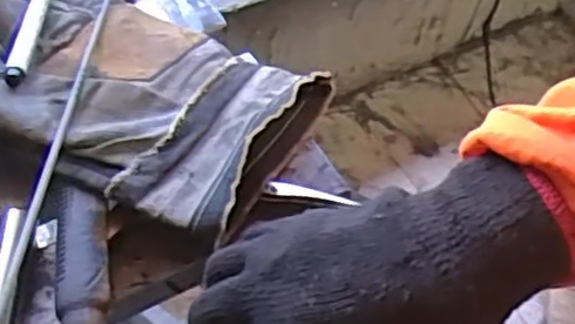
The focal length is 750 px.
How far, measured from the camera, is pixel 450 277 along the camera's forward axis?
29.7 cm

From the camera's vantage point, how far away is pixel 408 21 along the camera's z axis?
61.80 inches

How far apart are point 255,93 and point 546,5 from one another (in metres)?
1.555

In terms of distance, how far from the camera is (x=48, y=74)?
0.427 metres

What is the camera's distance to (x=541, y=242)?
11.92 inches

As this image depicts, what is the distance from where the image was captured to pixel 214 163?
0.400m

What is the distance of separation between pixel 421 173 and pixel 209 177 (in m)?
1.176

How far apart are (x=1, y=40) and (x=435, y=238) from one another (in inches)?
11.35

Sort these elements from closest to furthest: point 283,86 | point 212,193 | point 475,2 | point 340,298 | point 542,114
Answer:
point 340,298, point 542,114, point 212,193, point 283,86, point 475,2

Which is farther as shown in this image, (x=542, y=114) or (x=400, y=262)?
(x=542, y=114)

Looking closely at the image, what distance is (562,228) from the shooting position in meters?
0.301

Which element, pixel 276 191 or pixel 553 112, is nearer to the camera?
pixel 553 112

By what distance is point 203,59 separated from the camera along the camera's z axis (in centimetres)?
45.6

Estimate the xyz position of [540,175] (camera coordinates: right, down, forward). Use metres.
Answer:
(0.101, 0.005, 0.306)

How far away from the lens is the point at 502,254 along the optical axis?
302 millimetres

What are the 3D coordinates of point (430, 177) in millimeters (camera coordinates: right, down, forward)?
(285, 31, 1521)

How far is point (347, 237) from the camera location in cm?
31.3

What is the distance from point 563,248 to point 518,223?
0.070 ft

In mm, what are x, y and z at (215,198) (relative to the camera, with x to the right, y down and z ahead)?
(-36, 19, 380)

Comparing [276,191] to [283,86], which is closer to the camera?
[276,191]

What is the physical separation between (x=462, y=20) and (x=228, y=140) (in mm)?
1371

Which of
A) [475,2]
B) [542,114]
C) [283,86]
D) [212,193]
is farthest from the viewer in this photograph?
[475,2]

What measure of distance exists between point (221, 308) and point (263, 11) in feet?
3.331
